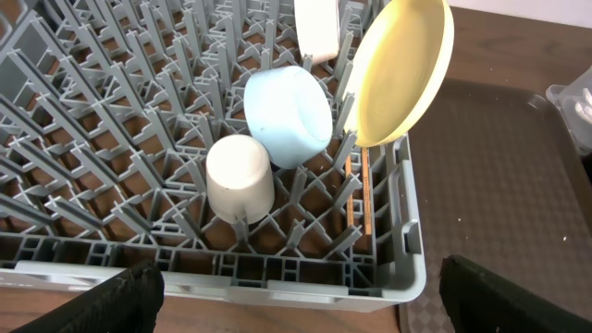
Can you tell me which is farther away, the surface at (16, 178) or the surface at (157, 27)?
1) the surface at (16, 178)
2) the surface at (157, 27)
2)

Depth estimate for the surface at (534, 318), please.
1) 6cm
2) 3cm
1)

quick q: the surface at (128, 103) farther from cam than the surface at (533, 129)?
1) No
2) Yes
1)

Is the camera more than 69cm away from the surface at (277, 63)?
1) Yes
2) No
2)

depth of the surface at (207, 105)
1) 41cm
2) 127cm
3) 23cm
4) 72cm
1)

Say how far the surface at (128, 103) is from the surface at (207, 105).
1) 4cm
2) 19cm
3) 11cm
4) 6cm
3)

